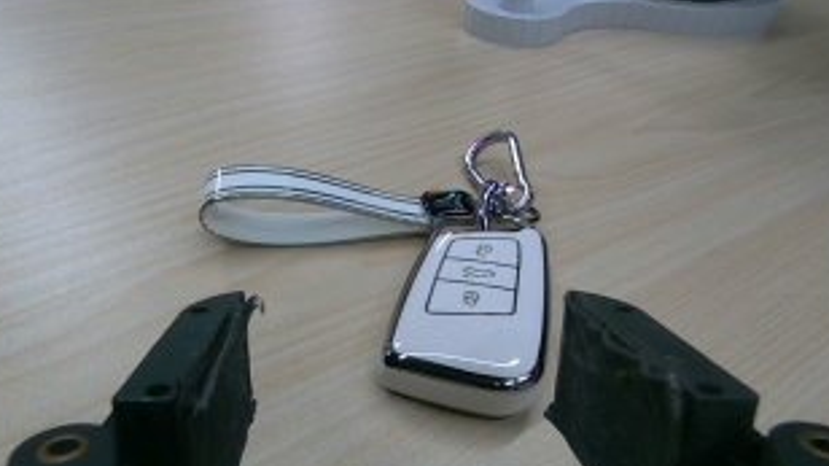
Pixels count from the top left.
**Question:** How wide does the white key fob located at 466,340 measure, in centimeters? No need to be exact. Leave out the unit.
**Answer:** 4

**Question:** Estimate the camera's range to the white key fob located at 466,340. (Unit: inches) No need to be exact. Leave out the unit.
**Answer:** 6

